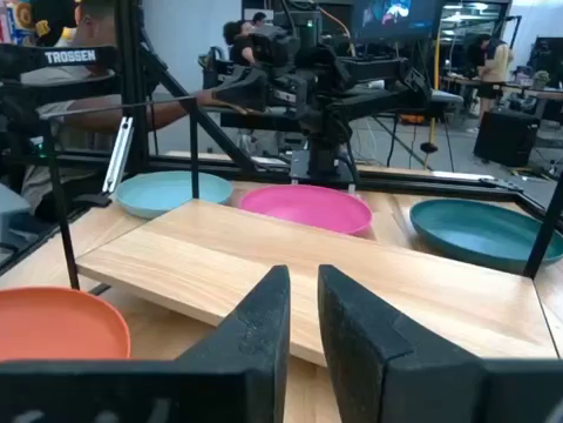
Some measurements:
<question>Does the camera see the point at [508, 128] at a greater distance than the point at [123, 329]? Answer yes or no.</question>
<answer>Yes</answer>
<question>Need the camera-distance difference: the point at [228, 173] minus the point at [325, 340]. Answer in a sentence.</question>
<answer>Relative to the point at [325, 340], the point at [228, 173] is further back by 625 millimeters.</answer>
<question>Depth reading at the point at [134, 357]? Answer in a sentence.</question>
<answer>In this image, the depth of the point at [134, 357] is roughly 304 millimeters.</answer>
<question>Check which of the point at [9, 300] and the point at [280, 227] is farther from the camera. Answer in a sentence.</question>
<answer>Of the point at [9, 300] and the point at [280, 227], the one with the larger depth is the point at [280, 227].</answer>
